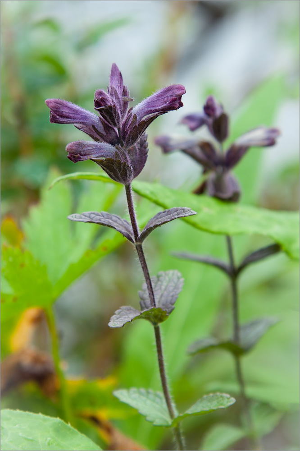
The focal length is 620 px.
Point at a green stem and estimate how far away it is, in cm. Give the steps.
Position in the image: (58, 368)
Edges: (48, 307), (68, 422)
Size in pixels = √((68 − 48)² + (422 − 307)²) = 117 px
Real size ≈ 4.4 cm
Distance = focal length × real size ÷ size in pixels = 620 × 4.4 ÷ 117 = 23.3 cm
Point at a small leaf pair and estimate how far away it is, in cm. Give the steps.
Position in the image: (127, 226)
Edges: (68, 218), (196, 213)
Size in pixels = √((196 − 68)² + (218 − 213)²) = 128 px
Real size ≈ 3.4 cm
Distance = focal length × real size ÷ size in pixels = 620 × 3.4 ÷ 128 = 16.5 cm
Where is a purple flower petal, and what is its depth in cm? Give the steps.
Position in the image: (80, 120)
Edges: (46, 102), (118, 139)
Size in pixels = √((118 − 46)² + (139 − 102)²) = 81 px
Real size ≈ 2.2 cm
Distance = focal length × real size ÷ size in pixels = 620 × 2.2 ÷ 81 = 16.8 cm
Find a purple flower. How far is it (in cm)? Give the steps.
Position in the image: (115, 126)
Edges: (65, 149), (182, 103)
Size in pixels = √((182 − 65)² + (149 − 103)²) = 126 px
Real size ≈ 3.3 cm
Distance = focal length × real size ÷ size in pixels = 620 × 3.3 ÷ 126 = 16.2 cm
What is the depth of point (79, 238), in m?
0.249
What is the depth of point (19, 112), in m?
0.322
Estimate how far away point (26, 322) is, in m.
0.299
